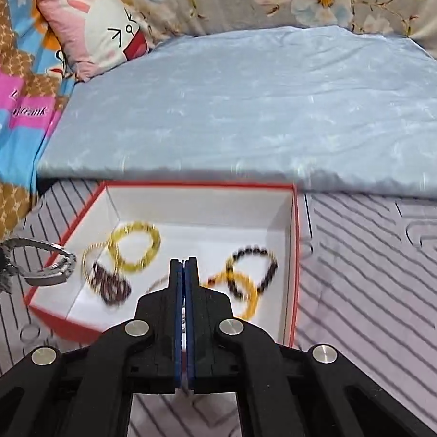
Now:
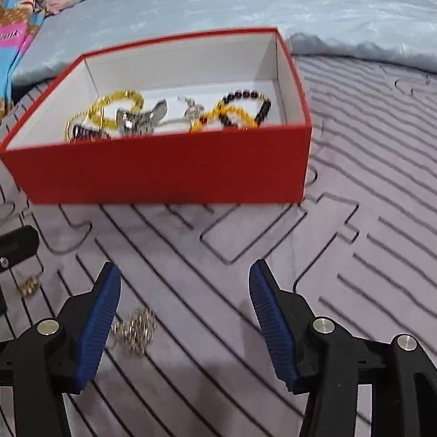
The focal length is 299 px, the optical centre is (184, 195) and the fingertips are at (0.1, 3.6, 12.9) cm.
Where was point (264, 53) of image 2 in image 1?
[279, 207]
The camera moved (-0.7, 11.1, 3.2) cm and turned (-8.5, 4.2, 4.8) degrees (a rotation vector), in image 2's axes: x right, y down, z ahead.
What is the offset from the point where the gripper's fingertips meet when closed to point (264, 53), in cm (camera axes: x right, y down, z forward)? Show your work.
Same point in image 1: (279, 207)
Lens distortion: too large to triangulate
Estimated depth ≈ 28.5 cm
Right of the camera ≈ 8.6 cm
Down from the camera ≈ -15.3 cm
Offset = (right, down, depth) - fingertips = (8.6, -15.3, 28.5) - (0.1, 3.6, 12.9) = (8.5, -18.9, 15.6) cm
If I closed now, would that point be between the fingertips? no
